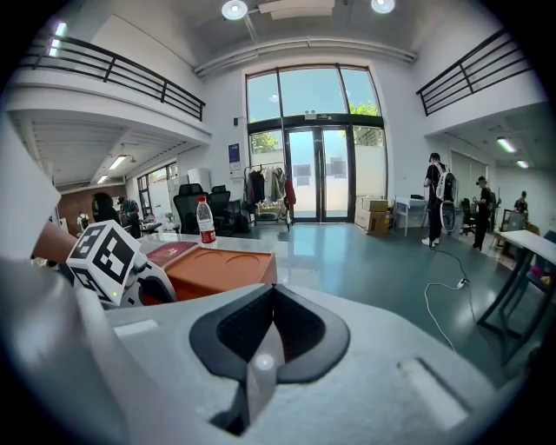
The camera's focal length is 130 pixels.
Report the depth value at point (163, 222).
1. 398 cm
2. 183 cm
1
Give the depth of point (276, 106) relative to the camera.
1. 151 cm
2. 488 cm
3. 272 cm
3
From where this photo was taken, how far away is point (365, 202)?
1. 134 cm
2. 714 cm
3. 234 cm
4. 409 cm
3
Measure the straight-line distance from point (270, 146) to point (163, 222).
1. 456 cm
2. 263 cm
1
Could you check if point (327, 123) is closer to the camera than 500 cm?
1. No
2. Yes
2
How long would a straight line from point (262, 217) to point (276, 106) be?
1. 105 cm
2. 500 cm
3. 176 cm
4. 297 cm
4
Between point (365, 202) and point (302, 217), what's the distance?
1. 282 cm
2. 149 cm
3. 79 cm
2
between point (270, 146) and point (262, 217) which is further from camera
1. point (262, 217)
2. point (270, 146)
1
